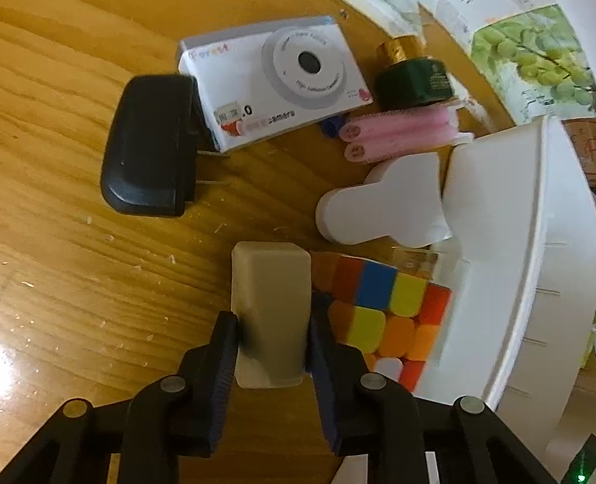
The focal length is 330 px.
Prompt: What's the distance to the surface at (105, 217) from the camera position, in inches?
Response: around 4.9in

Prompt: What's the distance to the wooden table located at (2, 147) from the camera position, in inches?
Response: around 3.9in

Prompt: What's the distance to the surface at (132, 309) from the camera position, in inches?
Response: around 5.3in

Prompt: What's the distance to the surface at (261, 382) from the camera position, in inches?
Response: around 4.6in

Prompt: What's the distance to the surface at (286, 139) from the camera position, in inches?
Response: around 6.4in

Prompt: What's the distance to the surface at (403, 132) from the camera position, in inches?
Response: around 6.7in

